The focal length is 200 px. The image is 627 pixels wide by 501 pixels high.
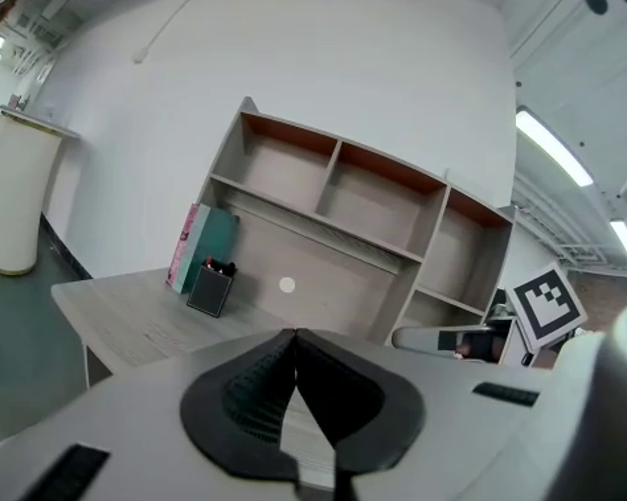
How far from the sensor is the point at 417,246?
52.7cm

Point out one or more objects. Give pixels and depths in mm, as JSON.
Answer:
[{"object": "holder", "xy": [212, 287], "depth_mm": 445}, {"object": "books", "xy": [197, 247], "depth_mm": 463}]

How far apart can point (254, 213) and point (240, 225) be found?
6.5 centimetres

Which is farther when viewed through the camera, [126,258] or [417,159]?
[126,258]

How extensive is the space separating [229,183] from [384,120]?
21.21 inches

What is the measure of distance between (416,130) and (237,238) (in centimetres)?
70.5

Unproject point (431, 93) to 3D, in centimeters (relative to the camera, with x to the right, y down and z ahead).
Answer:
(45.3, -56.8, 56.2)

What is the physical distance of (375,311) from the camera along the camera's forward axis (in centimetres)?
61.0

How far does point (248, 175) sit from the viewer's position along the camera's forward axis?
2.003 feet

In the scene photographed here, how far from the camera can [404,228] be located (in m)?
0.60

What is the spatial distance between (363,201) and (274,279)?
37.0 cm

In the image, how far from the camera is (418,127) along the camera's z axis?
0.57 meters

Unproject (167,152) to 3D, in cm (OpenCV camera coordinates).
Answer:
(-58.0, -38.9, 62.0)

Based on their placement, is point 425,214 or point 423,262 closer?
point 423,262

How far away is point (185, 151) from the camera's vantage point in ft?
2.02

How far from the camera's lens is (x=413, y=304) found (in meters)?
0.61

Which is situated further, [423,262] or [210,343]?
[423,262]

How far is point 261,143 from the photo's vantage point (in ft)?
1.97
